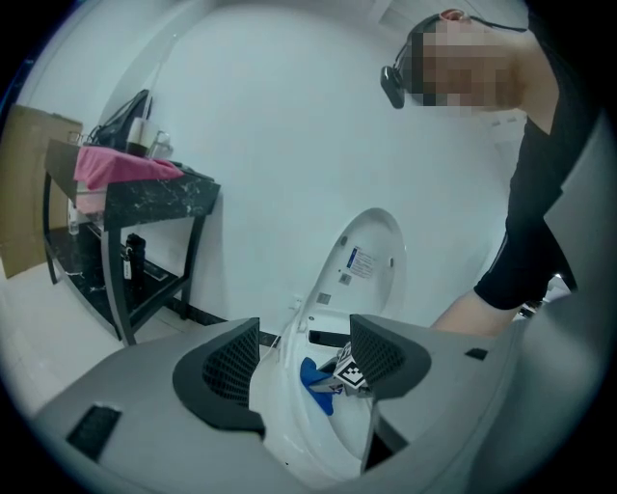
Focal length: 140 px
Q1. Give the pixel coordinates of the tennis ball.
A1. not visible

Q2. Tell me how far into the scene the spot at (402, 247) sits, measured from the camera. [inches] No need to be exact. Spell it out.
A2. twenty-three inches

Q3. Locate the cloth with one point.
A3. (315, 377)

